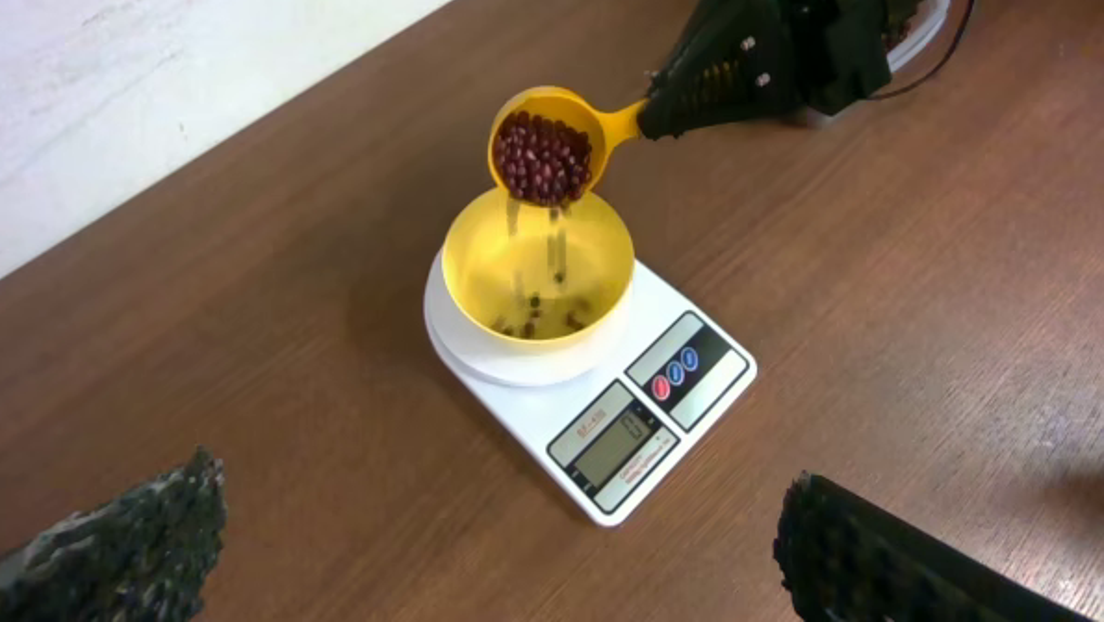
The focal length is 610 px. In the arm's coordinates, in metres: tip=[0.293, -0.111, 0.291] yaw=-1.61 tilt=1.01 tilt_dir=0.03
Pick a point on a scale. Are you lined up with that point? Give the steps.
Scale: at (718, 348)
Where the gripper would land if lowered straight down: (560, 613)
Gap right in the picture ≈ 0.113 m
Gap up in the picture ≈ 0.160 m
Picture right, in the arm's axes = (cos(yaw), sin(yaw)) = (cos(-1.61), sin(-1.61)) = (-0.039, -0.999)
Picture up, in the arm's axes = (-sin(yaw), cos(yaw)) = (0.999, -0.039)
Move = gap right * picture right + gap up * picture up = 0.113 * (-0.039, -0.999) + 0.160 * (0.999, -0.039) = (0.155, -0.119) m
New position = tip + move = (0.293, -0.111) + (0.155, -0.119) = (0.448, -0.230) m
Distance to move = sqrt(0.155^2 + (-0.119)^2) = 0.195 m
Lined up (within 0.02 m)? 0.195 >= 0.02, so no
